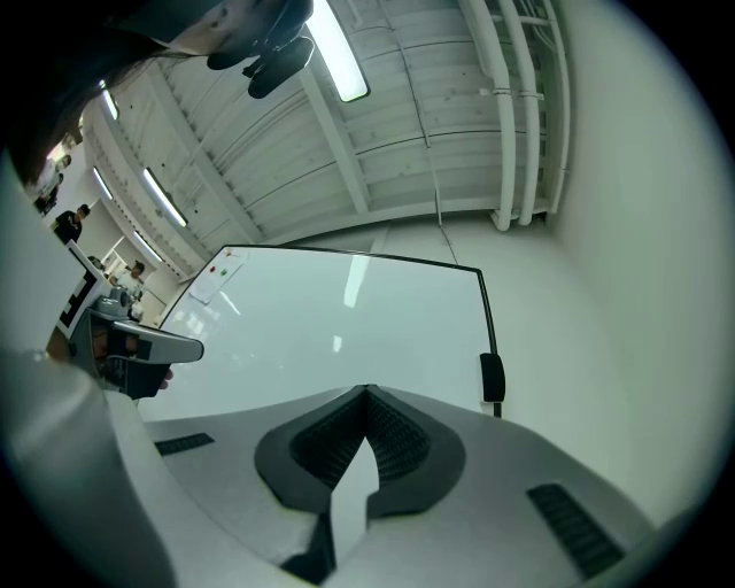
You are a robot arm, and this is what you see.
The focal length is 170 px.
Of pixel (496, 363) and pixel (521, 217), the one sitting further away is pixel (521, 217).
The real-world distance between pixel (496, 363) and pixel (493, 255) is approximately 102cm.
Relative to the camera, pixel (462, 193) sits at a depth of 136cm.
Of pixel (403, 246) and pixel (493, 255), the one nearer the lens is pixel (493, 255).
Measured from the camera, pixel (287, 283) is 56cm away.
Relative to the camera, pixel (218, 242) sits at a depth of 257cm.
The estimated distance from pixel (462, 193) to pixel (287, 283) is 167cm.
